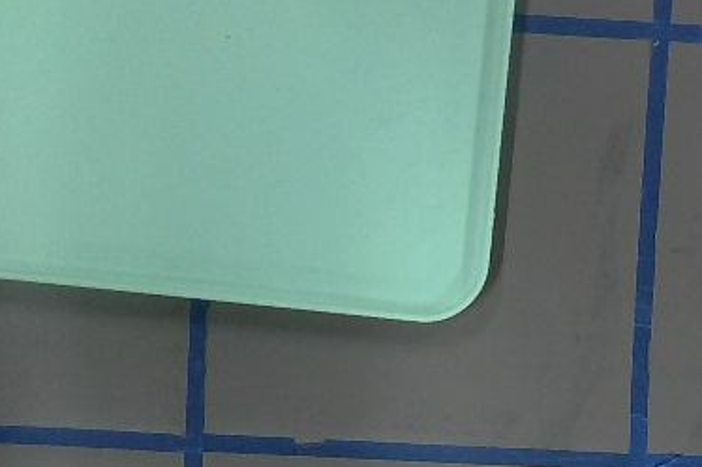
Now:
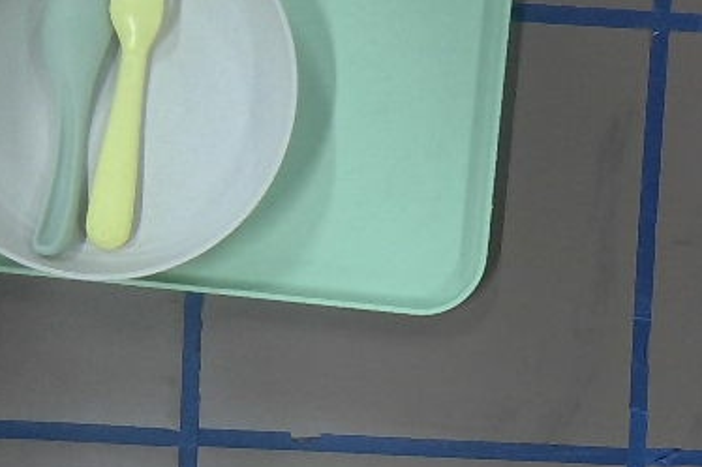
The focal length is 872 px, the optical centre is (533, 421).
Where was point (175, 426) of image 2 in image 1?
[181, 432]
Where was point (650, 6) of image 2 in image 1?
[650, 18]
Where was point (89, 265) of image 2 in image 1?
[95, 273]
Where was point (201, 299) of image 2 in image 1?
[207, 306]
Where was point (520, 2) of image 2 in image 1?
[522, 14]
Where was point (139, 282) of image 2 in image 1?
[145, 289]
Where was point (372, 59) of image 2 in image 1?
[376, 69]
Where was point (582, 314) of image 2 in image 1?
[583, 321]
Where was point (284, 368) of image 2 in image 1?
[288, 374]
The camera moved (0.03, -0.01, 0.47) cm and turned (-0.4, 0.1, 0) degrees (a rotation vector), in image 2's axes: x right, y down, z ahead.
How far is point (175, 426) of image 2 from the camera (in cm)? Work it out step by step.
Same point in image 1: (181, 432)
Lens distortion: small
With the camera's turn undone = (181, 432) rotated by (0.4, -0.1, 0) degrees = (179, 426)
Parallax in x = 179 - 175 = 4 px, too small to triangulate
Estimated depth: about 46.8 cm
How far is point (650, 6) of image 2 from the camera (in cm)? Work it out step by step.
Same point in image 1: (650, 18)
Lens distortion: small
With the camera's turn undone = (650, 18) rotated by (0.4, -0.1, 0) degrees = (649, 11)
Parallax in y = 11 - 6 = 5 px, too small to triangulate
Estimated depth: about 47.6 cm
